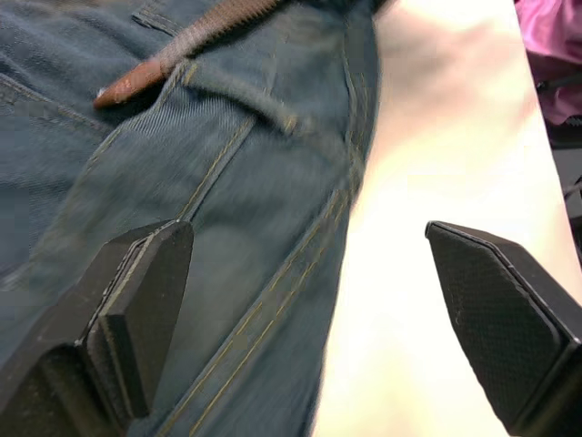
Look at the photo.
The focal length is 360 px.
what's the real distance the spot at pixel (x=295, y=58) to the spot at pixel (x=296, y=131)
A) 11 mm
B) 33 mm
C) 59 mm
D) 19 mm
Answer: C
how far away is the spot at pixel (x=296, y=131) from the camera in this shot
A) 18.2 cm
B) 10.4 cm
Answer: A
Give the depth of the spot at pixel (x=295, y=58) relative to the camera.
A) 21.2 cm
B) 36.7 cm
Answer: A
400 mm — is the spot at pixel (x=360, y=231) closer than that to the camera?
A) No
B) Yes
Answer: B
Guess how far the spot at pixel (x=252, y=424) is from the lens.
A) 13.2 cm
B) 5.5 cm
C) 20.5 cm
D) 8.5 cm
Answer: A
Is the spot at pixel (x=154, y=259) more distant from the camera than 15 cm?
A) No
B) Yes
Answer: A
